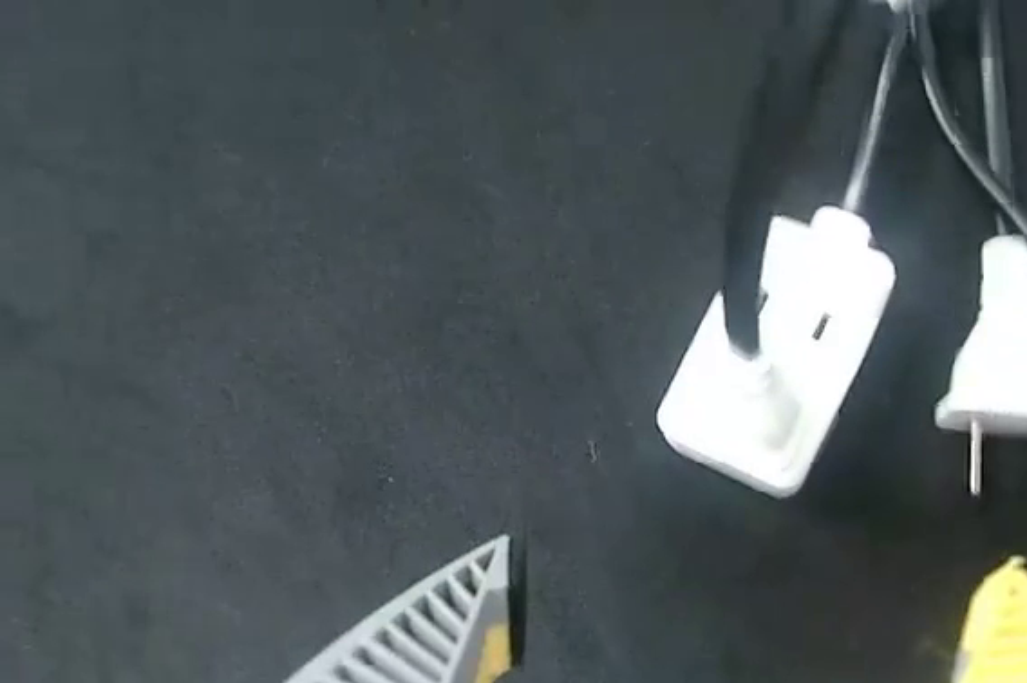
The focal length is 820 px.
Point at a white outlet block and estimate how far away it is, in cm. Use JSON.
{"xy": [778, 362], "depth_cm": 15.6}
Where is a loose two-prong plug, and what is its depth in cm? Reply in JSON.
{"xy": [1011, 371], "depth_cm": 15.0}
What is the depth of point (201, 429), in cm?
18.8
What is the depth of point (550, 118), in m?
0.182
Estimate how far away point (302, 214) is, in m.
0.190
